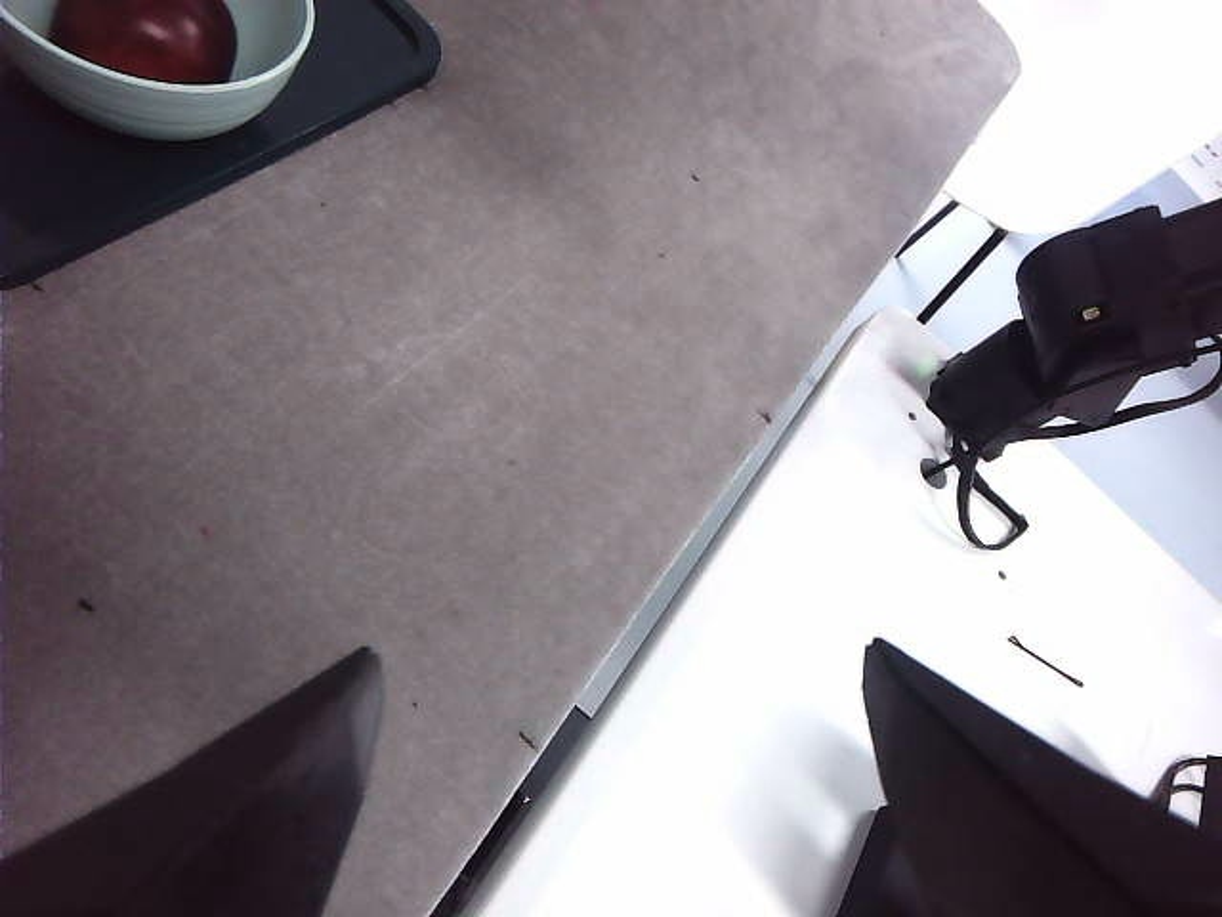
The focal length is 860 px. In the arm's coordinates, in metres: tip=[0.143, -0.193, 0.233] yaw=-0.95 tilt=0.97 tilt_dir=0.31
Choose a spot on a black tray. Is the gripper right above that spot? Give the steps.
Black tray: at (83, 182)
Spot straight below the gripper: (366, 855)
Error right in the image ~ -0.146 m
Error up in the image ~ 0.230 m
Image right, in the arm's axes = (cos(yaw), sin(yaw)) = (cos(-0.95), sin(-0.95)) = (0.582, -0.813)
Image up, in the arm's axes = (-sin(yaw), cos(yaw)) = (0.813, 0.582)
Move = error right * image right + error up * image up = -0.146 * (0.582, -0.813) + 0.230 * (0.813, 0.582) = (0.102, 0.253) m
New position = tip + move = (0.143, -0.193) + (0.102, 0.253) = (0.245, 0.060) m
Distance to move = sqrt(0.102**2 + 0.253**2) = 0.273 m
Lined up (within 0.02 m)? 0.273 >= 0.02, so no
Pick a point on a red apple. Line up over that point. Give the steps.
Red apple: at (155, 39)
Spot straight below the gripper: (366, 855)
Error right in the image ~ -0.128 m
Error up in the image ~ 0.264 m
Image right, in the arm's axes = (cos(yaw), sin(yaw)) = (cos(-0.95), sin(-0.95)) = (0.582, -0.813)
Image up, in the arm's axes = (-sin(yaw), cos(yaw)) = (0.813, 0.582)
Move = error right * image right + error up * image up = -0.128 * (0.582, -0.813) + 0.264 * (0.813, 0.582) = (0.140, 0.258) m
New position = tip + move = (0.143, -0.193) + (0.140, 0.258) = (0.283, 0.065) m
Distance to move = sqrt(0.140**2 + 0.258**2) = 0.294 m
Already lined up (within 0.02 m)? 0.294 >= 0.02, so no
